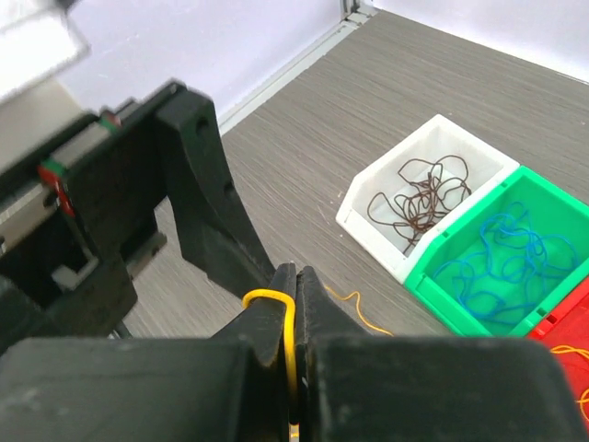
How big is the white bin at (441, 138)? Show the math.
Actual span ≈ 18.7 cm
Edge pixels: (362, 246), (472, 135)
Apparent span = √((472 - 362)² + (246 - 135)²) = 156 px
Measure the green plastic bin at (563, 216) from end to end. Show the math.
Actual span ≈ 18.3 cm
Edge pixels: (444, 322), (573, 197)
Apparent span = √((573 - 444)² + (322 - 197)²) = 180 px
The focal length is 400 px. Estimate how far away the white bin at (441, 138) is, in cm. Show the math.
Distance from the camera = focal length × actual span / apparent span = 400 × 18.7 / 156 = 47.9 cm
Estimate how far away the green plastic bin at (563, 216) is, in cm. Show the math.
Distance from the camera = focal length × actual span / apparent span = 400 × 18.3 / 180 = 40.7 cm
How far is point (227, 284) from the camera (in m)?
0.200
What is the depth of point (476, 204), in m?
0.424
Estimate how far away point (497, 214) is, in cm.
45.8
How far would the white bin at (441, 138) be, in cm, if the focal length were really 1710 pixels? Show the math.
Distance from the camera = focal length × actual span / apparent span = 1710 × 18.7 / 156 = 205.0 cm
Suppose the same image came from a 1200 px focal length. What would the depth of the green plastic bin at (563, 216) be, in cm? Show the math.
Distance from the camera = focal length × actual span / apparent span = 1200 × 18.3 / 180 = 122.0 cm
